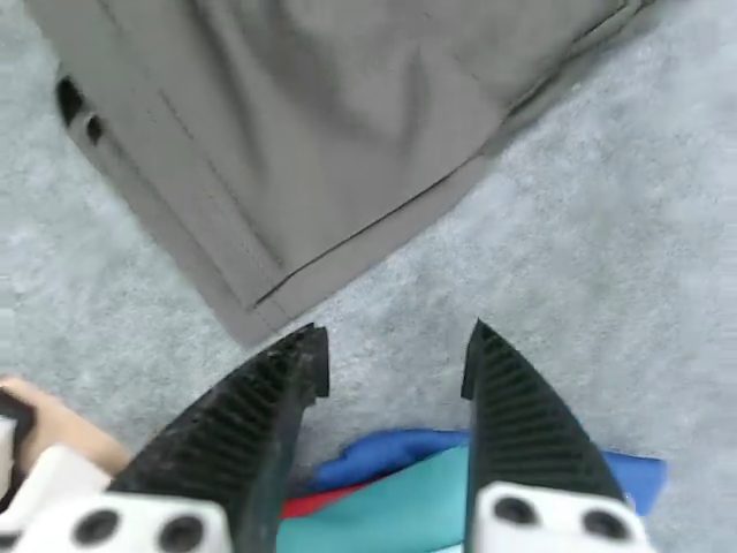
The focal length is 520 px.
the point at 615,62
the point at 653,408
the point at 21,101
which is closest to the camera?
the point at 21,101

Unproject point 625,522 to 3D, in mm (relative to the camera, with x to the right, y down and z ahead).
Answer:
(38, 36, 74)

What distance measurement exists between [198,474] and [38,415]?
0.13 m

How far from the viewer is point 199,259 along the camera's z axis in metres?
0.18

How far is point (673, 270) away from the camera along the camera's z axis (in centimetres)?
21.2

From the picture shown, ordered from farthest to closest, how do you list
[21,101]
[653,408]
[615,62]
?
[653,408]
[615,62]
[21,101]

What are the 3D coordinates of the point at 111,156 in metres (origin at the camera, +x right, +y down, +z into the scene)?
(-0.078, -0.035, 0.164)

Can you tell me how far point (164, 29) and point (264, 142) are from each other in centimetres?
4.3

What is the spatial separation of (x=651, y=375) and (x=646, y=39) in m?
0.14

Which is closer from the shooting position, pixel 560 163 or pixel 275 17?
pixel 275 17

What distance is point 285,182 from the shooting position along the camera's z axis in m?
0.17

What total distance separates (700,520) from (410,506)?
0.611 feet

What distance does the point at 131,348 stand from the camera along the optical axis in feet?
0.59

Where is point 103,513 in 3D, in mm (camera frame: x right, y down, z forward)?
(-36, 34, 73)

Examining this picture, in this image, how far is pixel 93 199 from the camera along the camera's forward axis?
6.55 inches

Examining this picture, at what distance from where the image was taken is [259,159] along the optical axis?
17.1 cm

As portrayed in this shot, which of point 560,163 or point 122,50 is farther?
point 560,163

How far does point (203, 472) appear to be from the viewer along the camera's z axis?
84 mm

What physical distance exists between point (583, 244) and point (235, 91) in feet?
0.45

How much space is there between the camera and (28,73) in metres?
0.15

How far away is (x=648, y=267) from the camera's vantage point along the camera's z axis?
0.21m

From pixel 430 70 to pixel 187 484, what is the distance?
0.14 metres

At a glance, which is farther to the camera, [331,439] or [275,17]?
[331,439]
